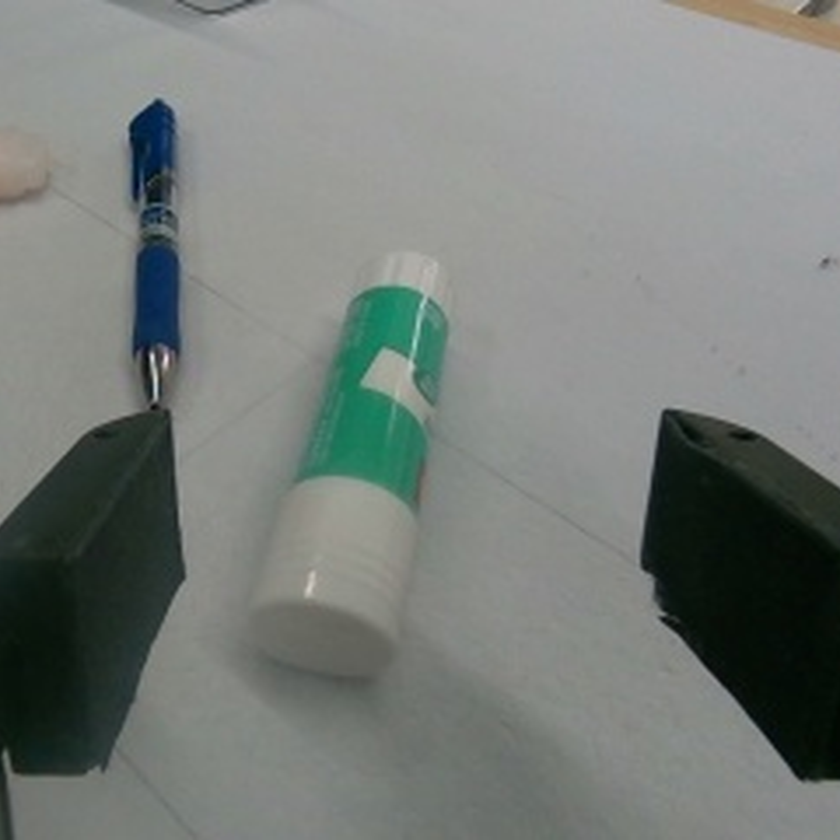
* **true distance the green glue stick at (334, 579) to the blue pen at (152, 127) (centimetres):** 18.7
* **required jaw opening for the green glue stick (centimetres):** 2.2
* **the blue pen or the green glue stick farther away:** blue pen
